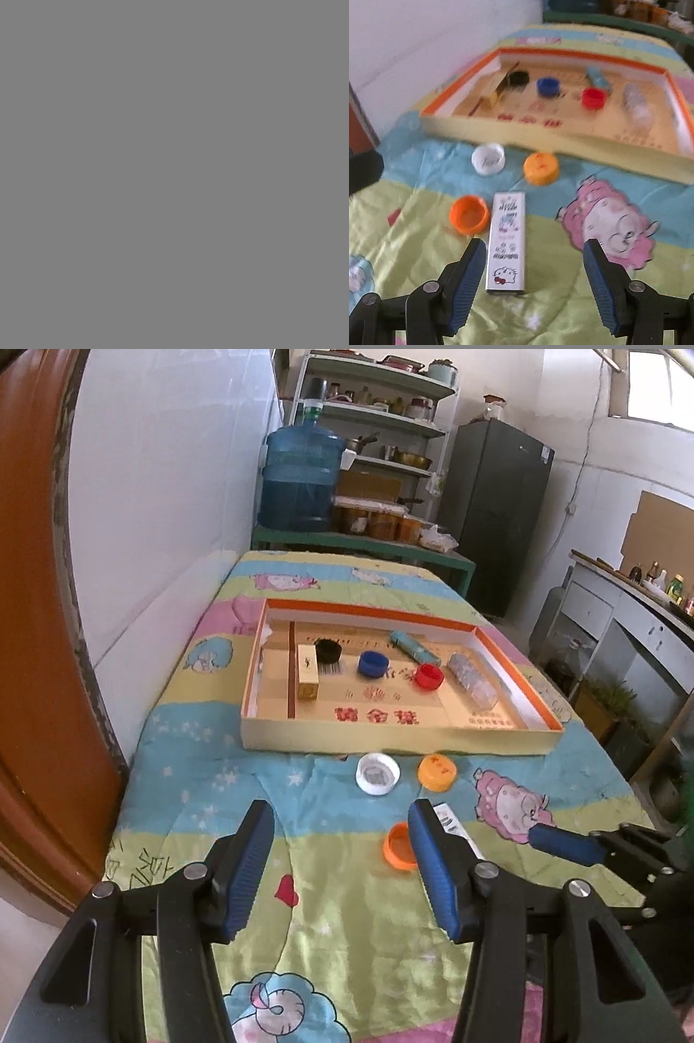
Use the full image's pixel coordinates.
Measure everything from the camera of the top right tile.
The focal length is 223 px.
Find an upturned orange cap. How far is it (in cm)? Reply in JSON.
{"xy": [469, 214], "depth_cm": 16.9}
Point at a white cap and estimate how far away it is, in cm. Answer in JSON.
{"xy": [488, 159], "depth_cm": 20.6}
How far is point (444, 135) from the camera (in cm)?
22.6
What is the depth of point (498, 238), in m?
0.149
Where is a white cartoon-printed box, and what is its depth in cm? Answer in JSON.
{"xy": [507, 245], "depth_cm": 14.5}
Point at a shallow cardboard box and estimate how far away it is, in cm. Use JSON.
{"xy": [558, 142], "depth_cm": 19.2}
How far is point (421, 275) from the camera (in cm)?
14.1
